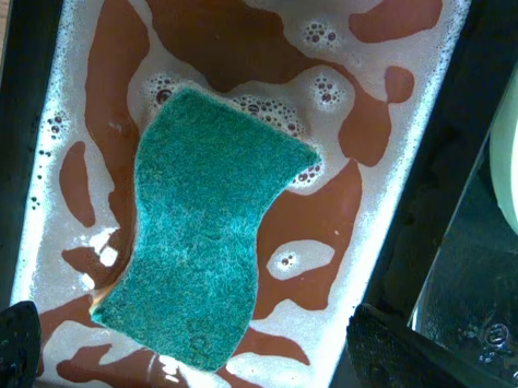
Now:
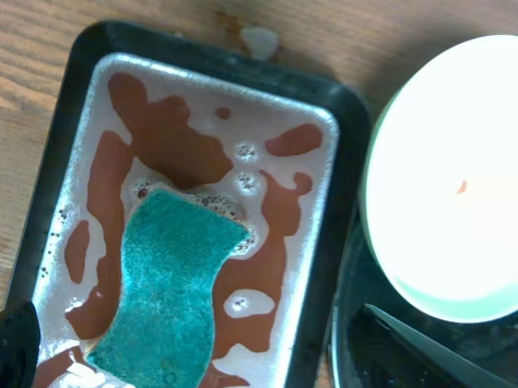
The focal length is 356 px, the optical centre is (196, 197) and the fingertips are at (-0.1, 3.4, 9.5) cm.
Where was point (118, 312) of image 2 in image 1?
[133, 257]
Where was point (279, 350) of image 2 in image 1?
[339, 308]
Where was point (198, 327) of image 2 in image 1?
[237, 281]
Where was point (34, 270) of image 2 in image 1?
[20, 201]
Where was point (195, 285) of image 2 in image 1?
[235, 228]
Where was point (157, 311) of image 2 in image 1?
[183, 261]
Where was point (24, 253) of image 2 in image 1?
out of view
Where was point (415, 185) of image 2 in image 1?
out of view
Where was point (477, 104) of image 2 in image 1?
out of view
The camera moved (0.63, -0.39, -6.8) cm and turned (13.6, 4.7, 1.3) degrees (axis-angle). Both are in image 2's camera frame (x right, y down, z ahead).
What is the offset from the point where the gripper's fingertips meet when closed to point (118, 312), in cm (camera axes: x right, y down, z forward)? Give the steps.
In image 1: (133, 257)
Lens distortion: small
Corrected for the turn = (133, 257) rotated by (-13.6, -4.7, -1.3) degrees = (99, 353)
Parallax in y = 353 - 312 = 41 px
Pixels from centre = 353 - 197 = 156 px
Depth = (focal length * move down - pixels from centre * move ahead) / parallax = (356 * (-0.39) - 156 * (-6.8)) / 41 = (-138.84 - (-1060.8)) / 41 = 921.96 / 41 = 22.5 cm
Right of the camera = (x - centre x) * depth / focal length = (118 - 196) * 22.5 / 356 = -4.9 cm
Down from the camera = (y - centre y) * depth / focal length = (312 - 197) * 22.5 / 356 = 7.3 cm
From the fingertips = (right, down, depth) - fingertips = (-4.9, 7.3, 22.5) - (-0.1, 3.4, 9.5) = (-4.8, 3.9, 13.0) cm
Between the fingers? no
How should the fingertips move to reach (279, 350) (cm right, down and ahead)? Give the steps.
In image 1: (339, 308)
Lens distortion: small
Corrected for the turn = (339, 308) rotated by (-13.6, -4.7, -1.3) degrees = (323, 401)
Parallax in y = 401 - 350 = 51 px
Pixels from centre = 401 - 197 = 204 px
Depth = (focal length * move down - pixels from centre * move ahead) / parallax = (356 * (-0.39) - 204 * (-6.8)) / 51 = (-138.84 - (-1387.2)) / 51 = 1248.36 / 51 = 24.5 cm
Right of the camera = (x - centre x) * depth / focal length = (279 - 196) * 24.5 / 356 = 5.7 cm
Down from the camera = (y - centre y) * depth / focal length = (350 - 197) * 24.5 / 356 = 10.5 cm
From the fingertips = (right, down, depth) - fingertips = (5.7, 10.5, 24.5) - (-0.1, 3.4, 9.5) = (5.8, 7.1, 15.0) cm
Between the fingers? no
